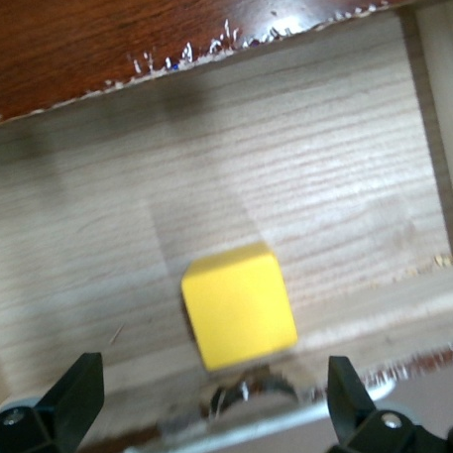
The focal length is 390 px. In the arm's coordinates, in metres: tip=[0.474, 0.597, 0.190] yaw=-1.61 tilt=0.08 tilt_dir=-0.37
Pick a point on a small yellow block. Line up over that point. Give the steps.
Small yellow block: pixel (234, 288)
Going straight down, the gripper lands at: (220, 341)
Gap right in the picture ≈ 0.007 m
Gap up in the picture ≈ 0.027 m
Picture right, in the arm's axes = (cos(yaw), sin(yaw)) = (cos(-1.61), sin(-1.61)) = (-0.039, -0.999)
Picture up, in the arm's axes = (-sin(yaw), cos(yaw)) = (0.999, -0.039)
Move = gap right × picture right + gap up × picture up = 0.007 × (-0.039, -0.999) + 0.027 × (0.999, -0.039) = (0.027, -0.008) m
New position = tip + move = (0.474, 0.597) + (0.027, -0.008) = (0.501, 0.589) m
Distance to move = √(0.027² + (-0.008)²) = 0.028 m
Lined up already (within 0.02 m)? 0.028 ≥ 0.02, so no
